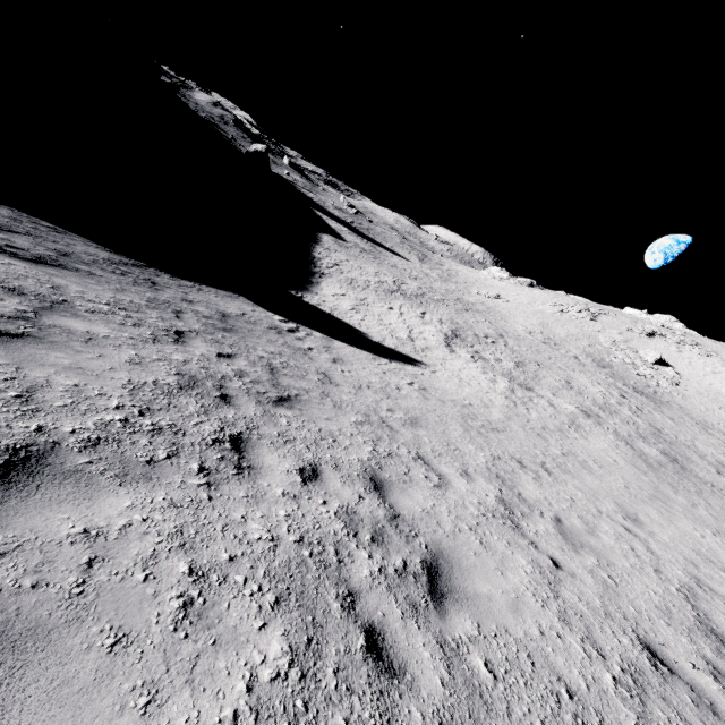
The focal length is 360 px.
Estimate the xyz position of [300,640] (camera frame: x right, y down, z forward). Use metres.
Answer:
(-0.44, 1.96, 2.56)

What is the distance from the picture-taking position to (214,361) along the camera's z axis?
23.9ft

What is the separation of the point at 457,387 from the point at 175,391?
524 inches

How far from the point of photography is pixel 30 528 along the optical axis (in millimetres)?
2410

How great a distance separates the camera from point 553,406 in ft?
61.9

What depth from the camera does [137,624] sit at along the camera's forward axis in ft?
7.11

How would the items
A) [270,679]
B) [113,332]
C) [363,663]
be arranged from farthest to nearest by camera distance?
1. [113,332]
2. [363,663]
3. [270,679]

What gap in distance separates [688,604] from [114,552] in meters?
8.48

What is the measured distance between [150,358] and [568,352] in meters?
40.0

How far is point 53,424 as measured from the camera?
3.42 metres

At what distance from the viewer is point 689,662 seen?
4.59 m

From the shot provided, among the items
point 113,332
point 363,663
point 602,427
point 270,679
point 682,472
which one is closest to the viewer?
point 270,679

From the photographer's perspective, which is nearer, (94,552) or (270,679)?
(270,679)

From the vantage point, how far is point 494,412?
14742 mm

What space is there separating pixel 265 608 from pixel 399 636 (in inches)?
46.0

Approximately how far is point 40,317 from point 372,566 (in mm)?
5760

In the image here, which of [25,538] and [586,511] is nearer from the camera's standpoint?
[25,538]

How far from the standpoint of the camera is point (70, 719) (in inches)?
65.4

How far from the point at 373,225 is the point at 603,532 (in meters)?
78.6

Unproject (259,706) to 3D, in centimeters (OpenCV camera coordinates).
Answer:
(-58, 196, 206)

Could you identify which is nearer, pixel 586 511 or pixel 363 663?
pixel 363 663

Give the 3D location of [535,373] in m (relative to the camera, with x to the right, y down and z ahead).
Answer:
(11.75, 0.73, 24.66)

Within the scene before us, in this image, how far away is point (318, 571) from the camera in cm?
327
